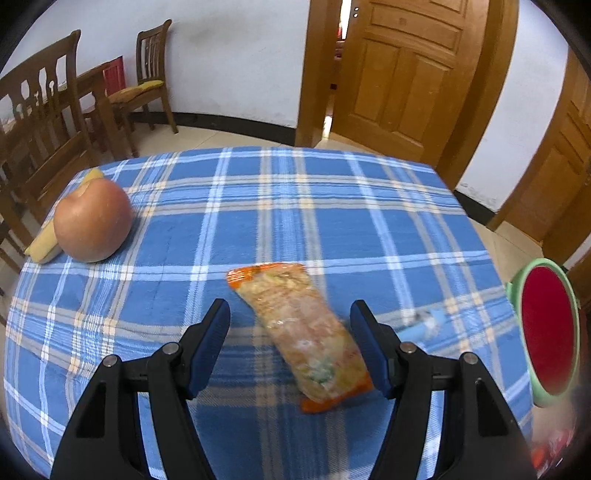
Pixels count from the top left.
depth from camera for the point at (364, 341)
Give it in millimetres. 91 millimetres.
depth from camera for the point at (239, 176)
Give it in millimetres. 223 millimetres.
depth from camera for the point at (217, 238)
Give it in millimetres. 175 millimetres.
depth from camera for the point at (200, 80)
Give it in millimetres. 1134 millimetres.
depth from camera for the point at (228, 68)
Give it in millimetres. 1032 millimetres.
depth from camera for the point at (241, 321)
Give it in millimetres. 136 millimetres.
